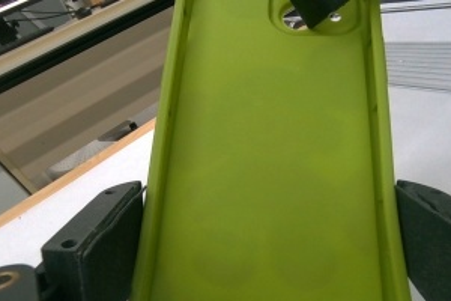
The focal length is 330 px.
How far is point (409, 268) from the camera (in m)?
0.085
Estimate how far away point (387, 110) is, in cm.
9.7
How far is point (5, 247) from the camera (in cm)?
34.8
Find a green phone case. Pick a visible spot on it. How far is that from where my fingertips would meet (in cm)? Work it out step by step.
Where the fingertips would meet: pixel (261, 202), depth ≈ 11.4 cm
Green phone case: pixel (271, 282), depth ≈ 8.9 cm
Ahead = object depth − fingertip depth = 8.9 − 11.4 = -2.5 cm
Right of the fingertips ≈ 0.1 cm
Down from the fingertips ≈ 2.0 cm
Total distance = √(ahead² + right² + down²) = √((-2.5)² + 0.1² + 2.0²) = 3.2 cm
